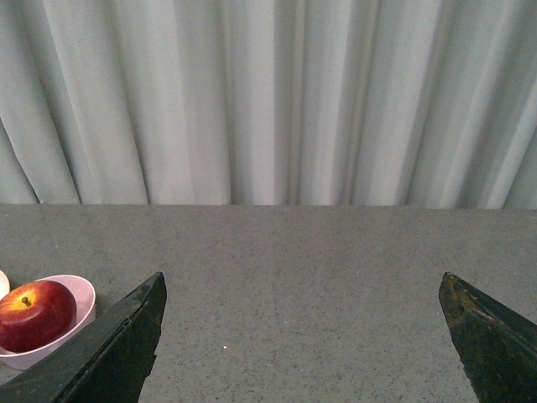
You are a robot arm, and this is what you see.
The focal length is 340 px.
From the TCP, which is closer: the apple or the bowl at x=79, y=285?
The fingertips lie closer to one of the apple and the bowl at x=79, y=285: the apple.
